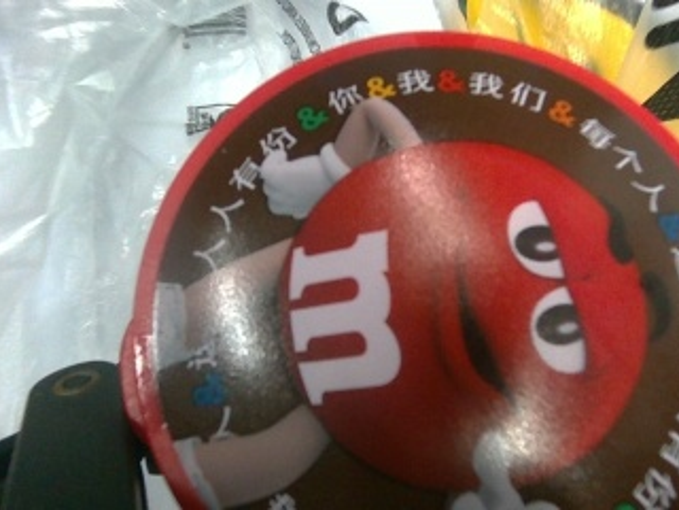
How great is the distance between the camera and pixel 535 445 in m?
0.038

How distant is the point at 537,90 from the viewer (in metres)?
0.047

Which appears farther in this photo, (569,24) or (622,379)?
(569,24)

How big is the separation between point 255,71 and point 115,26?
43 millimetres

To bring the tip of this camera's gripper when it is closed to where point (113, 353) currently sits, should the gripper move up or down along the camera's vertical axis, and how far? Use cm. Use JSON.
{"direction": "down", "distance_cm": 1.9}

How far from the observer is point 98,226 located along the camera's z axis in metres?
0.133

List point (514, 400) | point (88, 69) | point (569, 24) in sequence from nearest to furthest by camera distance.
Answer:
point (514, 400), point (88, 69), point (569, 24)

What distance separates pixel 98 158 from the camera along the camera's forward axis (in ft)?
0.459

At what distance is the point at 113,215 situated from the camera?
0.134 meters

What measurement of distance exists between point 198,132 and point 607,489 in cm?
13.3

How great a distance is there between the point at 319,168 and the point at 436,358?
0.021 metres

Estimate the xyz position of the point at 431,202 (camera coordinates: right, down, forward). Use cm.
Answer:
(0.9, -0.5, 4.3)

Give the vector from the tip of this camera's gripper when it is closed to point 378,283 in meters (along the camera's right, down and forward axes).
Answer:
(-0.010, -0.004, -0.071)

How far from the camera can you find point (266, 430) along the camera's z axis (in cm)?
4.0

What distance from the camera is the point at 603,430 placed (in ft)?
0.126

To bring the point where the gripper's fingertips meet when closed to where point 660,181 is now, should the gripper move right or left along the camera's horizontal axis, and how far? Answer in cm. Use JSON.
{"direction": "right", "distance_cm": 1.9}

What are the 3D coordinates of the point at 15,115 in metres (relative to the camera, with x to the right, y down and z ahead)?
(-0.071, -0.031, 0.104)

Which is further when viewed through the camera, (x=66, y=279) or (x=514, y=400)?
(x=66, y=279)

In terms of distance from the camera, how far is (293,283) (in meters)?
0.042

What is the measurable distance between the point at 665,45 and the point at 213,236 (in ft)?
0.378

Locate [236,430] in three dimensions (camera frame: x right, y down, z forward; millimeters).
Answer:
(-9, 15, 40)

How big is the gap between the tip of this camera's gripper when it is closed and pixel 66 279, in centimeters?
8.9

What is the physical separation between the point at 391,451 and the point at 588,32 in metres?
0.140

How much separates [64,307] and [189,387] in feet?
0.333

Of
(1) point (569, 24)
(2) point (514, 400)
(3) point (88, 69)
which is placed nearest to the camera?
(2) point (514, 400)

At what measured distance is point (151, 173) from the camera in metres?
0.137
